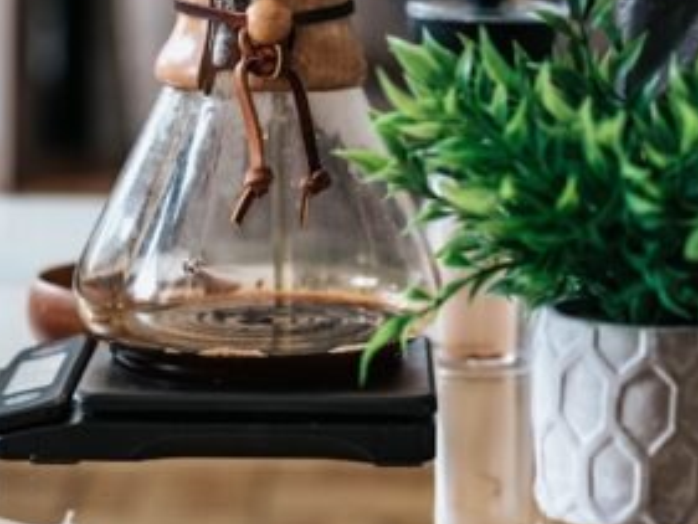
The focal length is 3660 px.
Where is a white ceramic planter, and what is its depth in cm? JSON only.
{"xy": [634, 423], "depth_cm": 133.4}
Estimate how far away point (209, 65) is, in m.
1.443
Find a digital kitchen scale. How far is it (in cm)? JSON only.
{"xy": [194, 411], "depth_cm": 142.3}
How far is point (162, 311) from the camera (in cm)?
144.7
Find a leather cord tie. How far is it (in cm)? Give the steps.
Position in the image: (269, 73)
Opposite edges: (249, 6), (301, 224)
Apparent size = √((301 - 249)² + (224 - 6)²) = 224 px
Actual size ≈ 8.8 cm
Distance from the camera = focal length × actual size / apparent size = 3660 × 8.8 / 224 = 143.8 cm
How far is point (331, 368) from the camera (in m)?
1.449
